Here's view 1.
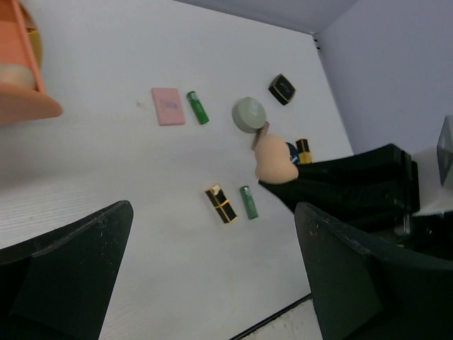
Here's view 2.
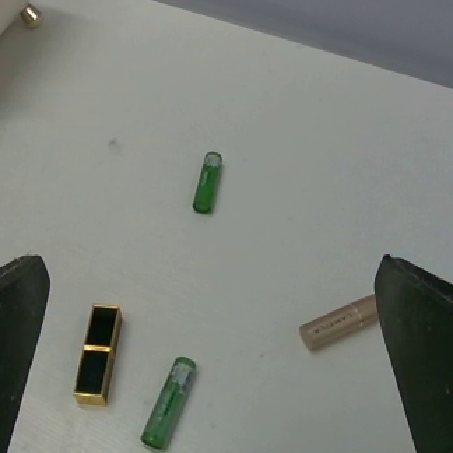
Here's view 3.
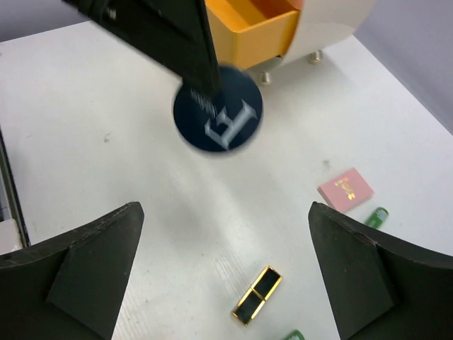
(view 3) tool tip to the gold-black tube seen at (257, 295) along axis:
0.024 metres.
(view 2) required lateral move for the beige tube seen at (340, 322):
Right.
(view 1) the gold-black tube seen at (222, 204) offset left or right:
Right: 0.002 metres.
